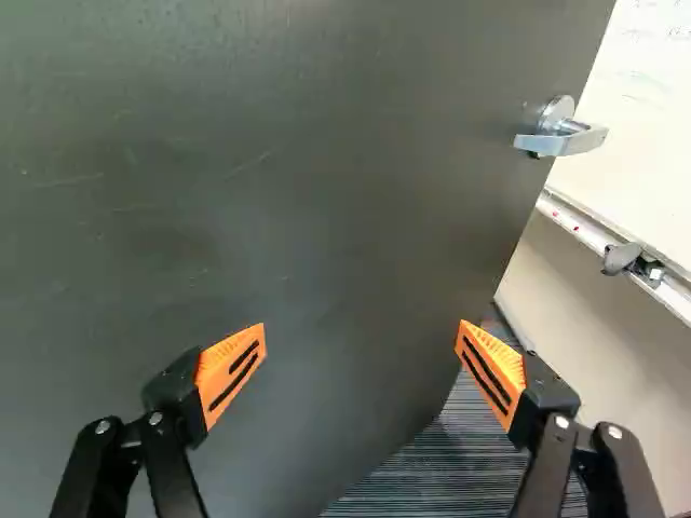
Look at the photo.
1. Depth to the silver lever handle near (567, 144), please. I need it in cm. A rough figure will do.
roughly 30 centimeters
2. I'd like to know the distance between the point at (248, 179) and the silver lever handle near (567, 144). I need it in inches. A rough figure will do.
roughly 14 inches
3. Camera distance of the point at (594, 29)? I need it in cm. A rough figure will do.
roughly 32 centimeters
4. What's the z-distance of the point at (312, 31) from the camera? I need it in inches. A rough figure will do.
roughly 7 inches
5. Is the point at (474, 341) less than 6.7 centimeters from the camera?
no
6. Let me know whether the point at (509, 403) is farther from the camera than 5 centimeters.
yes
